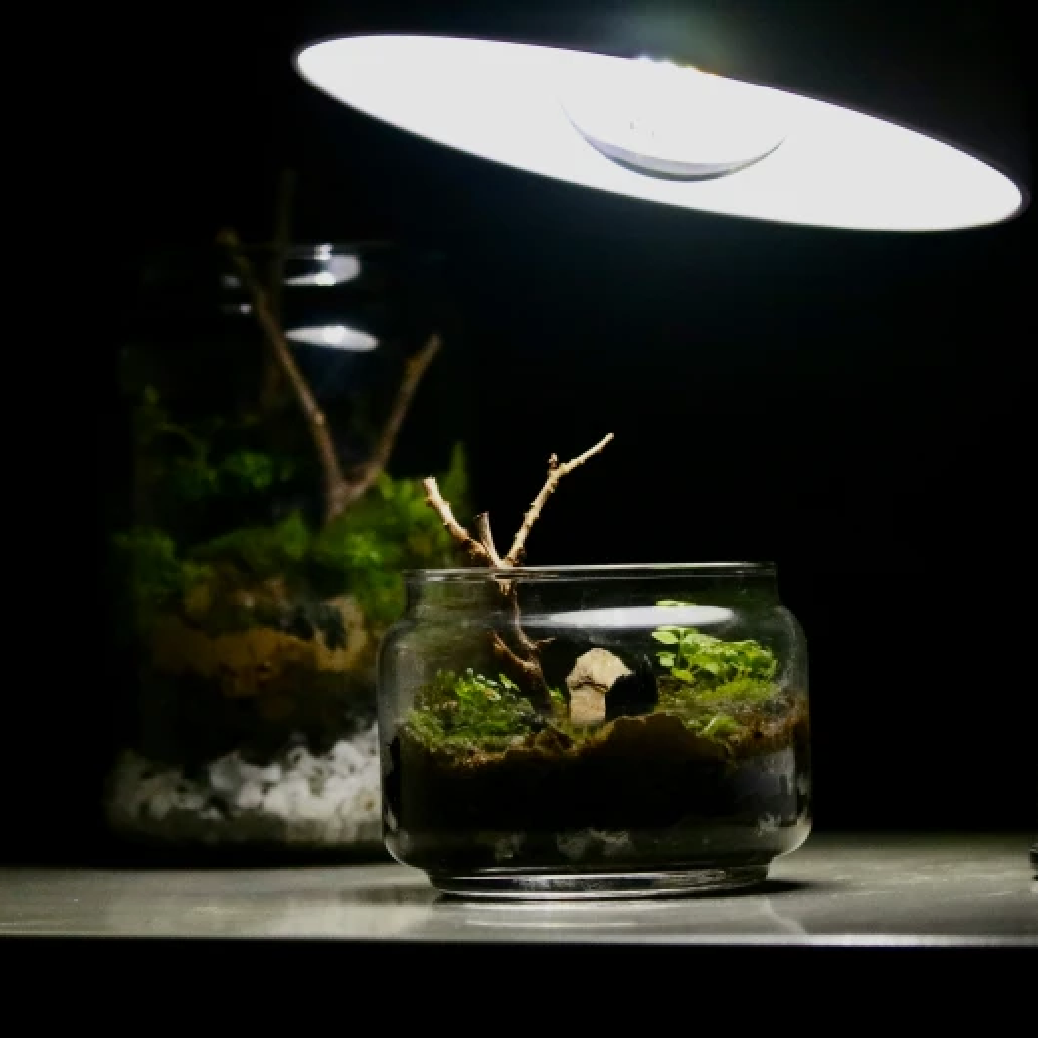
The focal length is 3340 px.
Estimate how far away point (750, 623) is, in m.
0.832
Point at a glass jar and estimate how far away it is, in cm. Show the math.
Location: (273, 535)
Opposite edges: (219, 858), (315, 243)
Apparent size = √((315 - 219)² + (858 - 243)²) = 622 px
True size ≈ 17.4 cm
Depth = focal length · true size / apparent size = 3340 · 17.4 / 622 = 93.4 cm
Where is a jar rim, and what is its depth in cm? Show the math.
Location: (595, 571)
Opposite edges: (404, 575), (774, 567)
Apparent size = √((774 - 404)² + (575 - 567)²) = 370 px
True size ≈ 9.1 cm
Depth = focal length · true size / apparent size = 3340 · 9.1 / 370 = 82.1 cm
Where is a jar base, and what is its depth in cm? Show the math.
Location: (597, 881)
Opposite edges: (434, 885), (764, 877)
Apparent size = √((764 - 434)² + (885 - 877)²) = 330 px
True size ≈ 8.1 cm
Depth = focal length · true size / apparent size = 3340 · 8.1 / 330 = 82.0 cm
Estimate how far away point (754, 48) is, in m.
0.776
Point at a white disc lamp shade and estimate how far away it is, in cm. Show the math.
Location: (661, 130)
Opposite edges: (297, 58), (1025, 201)
Apparent size = √((1025 - 297)² + (201 - 58)²) = 742 px
True size ≈ 19.6 cm
Depth = focal length · true size / apparent size = 3340 · 19.6 / 742 = 88.2 cm
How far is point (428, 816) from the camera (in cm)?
81.9
